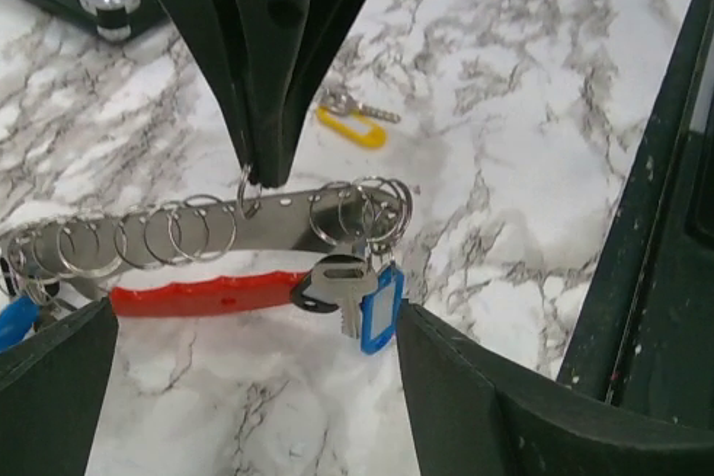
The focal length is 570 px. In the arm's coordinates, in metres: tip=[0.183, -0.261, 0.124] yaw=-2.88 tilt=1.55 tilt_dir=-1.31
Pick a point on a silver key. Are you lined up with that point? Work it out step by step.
Silver key: at (343, 280)
Going straight down, the gripper lands at: (241, 458)
Offset right in the image ≈ 0.033 m
Offset up in the image ≈ 0.041 m
Image right, in the arm's axes = (cos(yaw), sin(yaw)) = (cos(-2.88), sin(-2.88)) = (-0.966, -0.259)
Image up, in the arm's axes = (-sin(yaw), cos(yaw)) = (0.259, -0.966)
Move = offset right × image right + offset up × image up = 0.033 × (-0.966, -0.259) + 0.041 × (0.259, -0.966) = (-0.021, -0.048) m
New position = tip + move = (0.183, -0.261) + (-0.021, -0.048) = (0.162, -0.309) m
Distance to move = √((-0.021)² + (-0.048)²) = 0.052 m
Lined up (within 0.02 m)? 0.052 ≥ 0.02, so no
